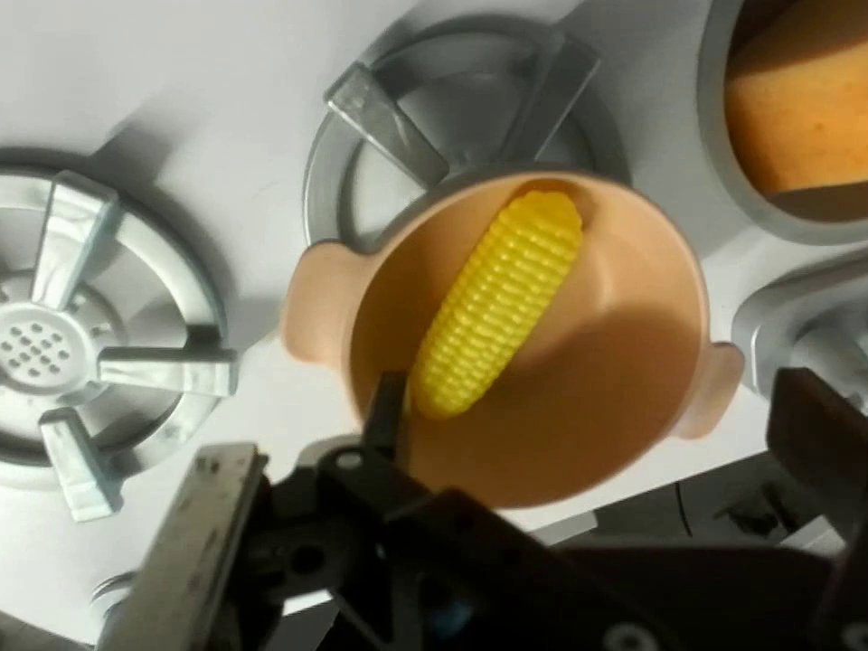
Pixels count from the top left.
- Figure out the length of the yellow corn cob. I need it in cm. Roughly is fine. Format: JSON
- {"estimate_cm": 9}
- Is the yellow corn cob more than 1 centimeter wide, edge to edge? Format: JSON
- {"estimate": true}
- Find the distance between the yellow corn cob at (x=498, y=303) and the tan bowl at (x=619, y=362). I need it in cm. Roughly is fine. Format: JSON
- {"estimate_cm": 6}
